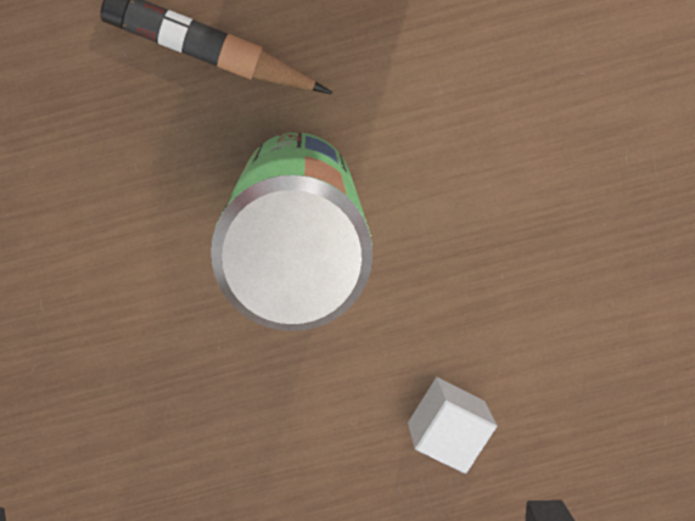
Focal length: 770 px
what depth is the surface at <399, 59> at
Give it in millimeters. Answer: 364
What distance is the block near <450, 425> from the camera at? Give it in millimeters. Answer: 383
Under 160 millimetres from the camera, the can near <292, 236>? (yes/no) Answer: no
What distance separates the block near <450, 425> from the surface at <71, 420>? Give it in millimeters. Answer: 198
